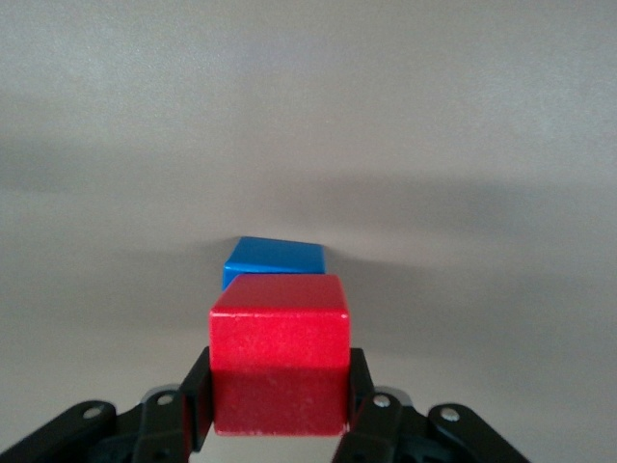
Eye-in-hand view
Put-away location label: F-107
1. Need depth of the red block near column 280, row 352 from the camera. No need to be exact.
0.13 metres
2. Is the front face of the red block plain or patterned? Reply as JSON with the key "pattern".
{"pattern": "plain"}
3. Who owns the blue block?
Can't tell from the photo.
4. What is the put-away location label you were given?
The put-away location label is F-107.
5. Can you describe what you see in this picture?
My black gripper is around a red block, with a blue block just beyond it on a plain grey surface.
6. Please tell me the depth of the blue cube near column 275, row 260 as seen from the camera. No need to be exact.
0.19 metres
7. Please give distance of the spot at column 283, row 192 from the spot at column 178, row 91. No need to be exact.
0.08 metres
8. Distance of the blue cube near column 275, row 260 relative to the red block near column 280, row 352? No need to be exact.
0.06 metres
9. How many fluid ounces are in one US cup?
There are 8 US fluid ounces in one US cup.
